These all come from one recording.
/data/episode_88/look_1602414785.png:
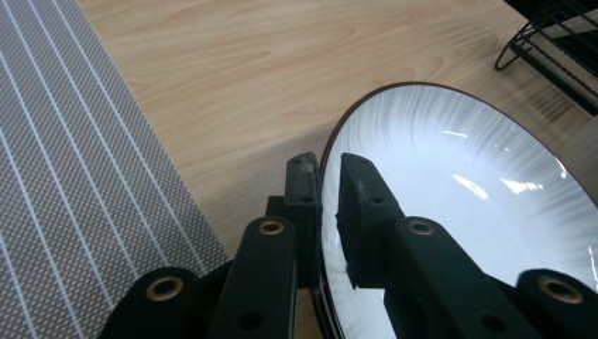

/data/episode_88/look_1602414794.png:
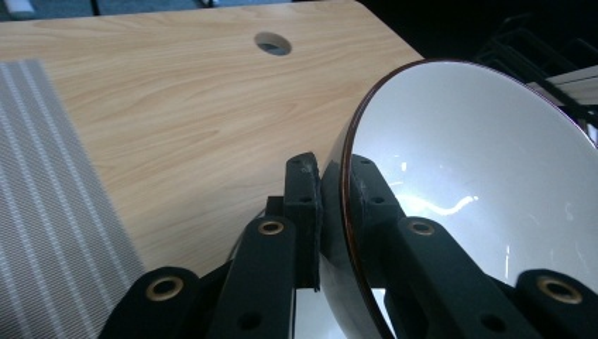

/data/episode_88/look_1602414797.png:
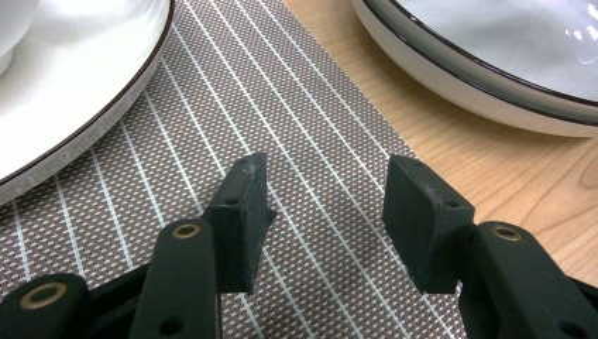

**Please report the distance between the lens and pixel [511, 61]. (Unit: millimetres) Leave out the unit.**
160

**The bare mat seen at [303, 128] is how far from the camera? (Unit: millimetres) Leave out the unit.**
131

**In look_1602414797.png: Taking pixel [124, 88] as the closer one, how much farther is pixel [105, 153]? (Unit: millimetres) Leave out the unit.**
24

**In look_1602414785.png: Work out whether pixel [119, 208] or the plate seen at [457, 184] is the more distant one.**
plate seen at [457, 184]

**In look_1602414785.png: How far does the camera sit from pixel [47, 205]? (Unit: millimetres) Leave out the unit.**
140

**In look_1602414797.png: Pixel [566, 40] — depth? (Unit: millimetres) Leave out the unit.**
178

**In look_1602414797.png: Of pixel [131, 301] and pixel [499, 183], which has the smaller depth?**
pixel [131, 301]

